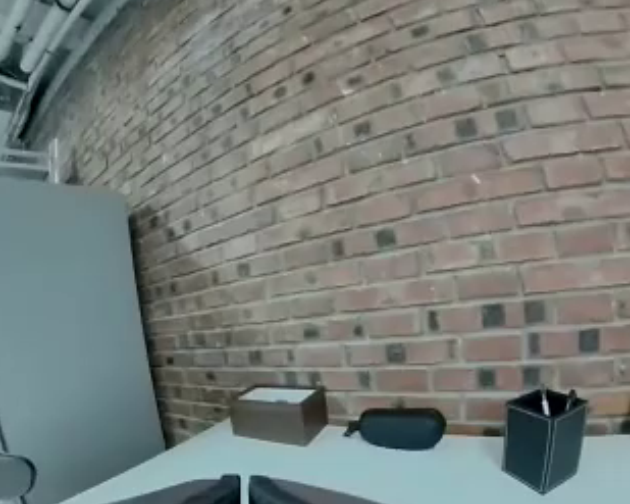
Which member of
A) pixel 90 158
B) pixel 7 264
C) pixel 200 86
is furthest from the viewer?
pixel 90 158

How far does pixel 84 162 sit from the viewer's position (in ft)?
3.888

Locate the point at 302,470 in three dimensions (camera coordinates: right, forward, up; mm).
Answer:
(-7, 462, -383)

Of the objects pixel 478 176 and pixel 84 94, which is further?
pixel 84 94

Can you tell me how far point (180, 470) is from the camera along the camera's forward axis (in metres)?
0.464

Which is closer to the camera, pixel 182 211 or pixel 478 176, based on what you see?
pixel 478 176

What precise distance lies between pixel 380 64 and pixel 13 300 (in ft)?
3.312

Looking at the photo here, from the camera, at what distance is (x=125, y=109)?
1.052 metres

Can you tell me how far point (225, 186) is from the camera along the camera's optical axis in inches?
32.46

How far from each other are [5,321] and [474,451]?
1.046 metres

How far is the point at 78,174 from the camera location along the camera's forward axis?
3.979 feet

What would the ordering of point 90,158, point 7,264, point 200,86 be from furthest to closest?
1. point 90,158
2. point 200,86
3. point 7,264

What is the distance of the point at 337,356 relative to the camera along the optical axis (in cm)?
66.9

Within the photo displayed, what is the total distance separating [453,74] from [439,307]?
1.516 ft

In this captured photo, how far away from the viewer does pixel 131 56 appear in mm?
1058

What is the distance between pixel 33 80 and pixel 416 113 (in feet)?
6.260

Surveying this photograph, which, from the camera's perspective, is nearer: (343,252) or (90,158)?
(343,252)

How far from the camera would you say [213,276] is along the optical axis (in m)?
0.828

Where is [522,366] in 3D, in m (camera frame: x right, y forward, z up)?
(0.399, 0.520, -0.190)

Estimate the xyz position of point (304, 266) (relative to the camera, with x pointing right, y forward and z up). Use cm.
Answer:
(-2.2, 71.6, -3.2)

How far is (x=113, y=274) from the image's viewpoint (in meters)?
0.808

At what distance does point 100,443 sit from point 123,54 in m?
1.495

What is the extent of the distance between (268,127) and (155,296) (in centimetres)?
63.6
